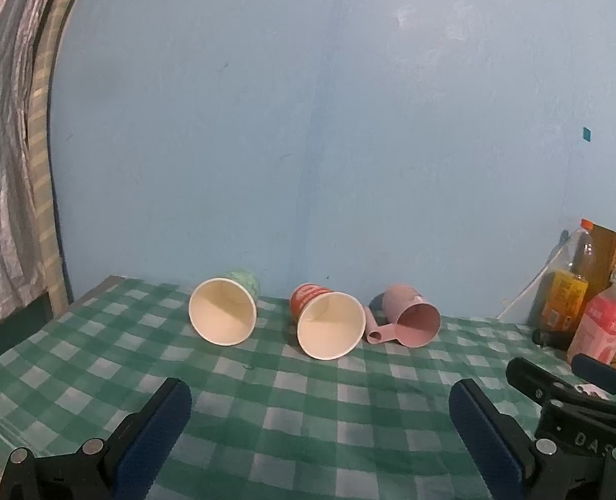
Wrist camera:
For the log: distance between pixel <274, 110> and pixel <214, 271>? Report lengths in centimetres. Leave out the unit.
28.8
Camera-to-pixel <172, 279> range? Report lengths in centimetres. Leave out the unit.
52.6
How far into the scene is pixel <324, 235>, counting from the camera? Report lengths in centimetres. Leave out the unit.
51.5
